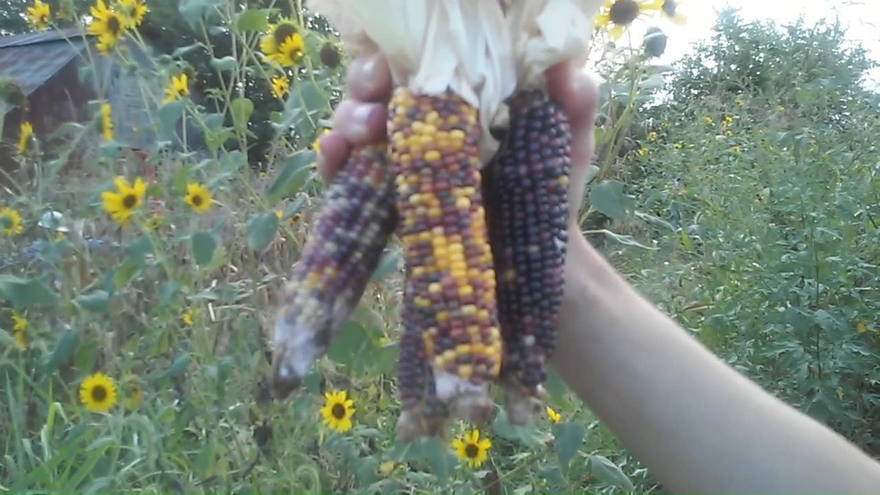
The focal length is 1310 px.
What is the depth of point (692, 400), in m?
0.74
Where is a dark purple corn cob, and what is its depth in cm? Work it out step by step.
Position in the image: (529, 244)
Opposite edges: (521, 423), (534, 93)
Size in pixels = √((534 − 521)² + (423 − 93)²) = 330 px
Actual size ≈ 15.9 cm
Distance = focal length × actual size ÷ size in pixels = 1310 × 15.9 ÷ 330 = 63.1 cm
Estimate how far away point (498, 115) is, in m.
0.64
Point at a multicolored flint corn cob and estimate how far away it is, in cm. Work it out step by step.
Position in the image: (443, 262)
Opposite edges: (433, 96), (452, 416)
Size in pixels = √((452 − 433)² + (416 − 96)²) = 321 px
Actual size ≈ 14.7 cm
Distance = focal length × actual size ÷ size in pixels = 1310 × 14.7 ÷ 321 = 60.0 cm
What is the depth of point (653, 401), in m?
0.74
